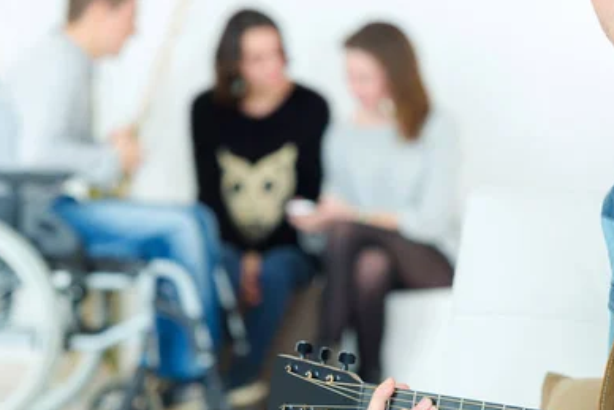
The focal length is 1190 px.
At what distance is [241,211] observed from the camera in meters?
3.99

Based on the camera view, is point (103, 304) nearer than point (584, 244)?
No

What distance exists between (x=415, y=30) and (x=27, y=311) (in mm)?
1671

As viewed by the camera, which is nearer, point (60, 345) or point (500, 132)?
point (60, 345)

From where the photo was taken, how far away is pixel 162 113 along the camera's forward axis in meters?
4.27

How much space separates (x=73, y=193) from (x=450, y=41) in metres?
1.39

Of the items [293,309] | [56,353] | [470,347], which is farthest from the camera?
[293,309]

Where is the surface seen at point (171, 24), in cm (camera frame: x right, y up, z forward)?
(-48, 64, 425)

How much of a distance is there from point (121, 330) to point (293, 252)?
693 millimetres

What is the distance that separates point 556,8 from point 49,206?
1839mm

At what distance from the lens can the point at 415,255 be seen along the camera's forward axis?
3.81 m

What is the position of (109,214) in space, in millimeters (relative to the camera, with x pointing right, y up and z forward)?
(-599, -28, 3670)

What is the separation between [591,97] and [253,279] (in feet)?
4.34

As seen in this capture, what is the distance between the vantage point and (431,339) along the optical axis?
78.2 inches

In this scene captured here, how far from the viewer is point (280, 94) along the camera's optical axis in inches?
160

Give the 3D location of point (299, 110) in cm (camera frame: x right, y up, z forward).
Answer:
(-2, 32, 404)

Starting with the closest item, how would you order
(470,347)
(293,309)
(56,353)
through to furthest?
(470,347), (56,353), (293,309)

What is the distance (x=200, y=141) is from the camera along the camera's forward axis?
4080 millimetres

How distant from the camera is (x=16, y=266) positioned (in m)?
3.41

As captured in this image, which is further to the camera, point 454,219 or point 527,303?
point 454,219

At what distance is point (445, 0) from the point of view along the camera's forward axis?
415 cm

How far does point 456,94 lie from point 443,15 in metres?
0.28

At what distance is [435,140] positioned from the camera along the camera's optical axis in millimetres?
3899
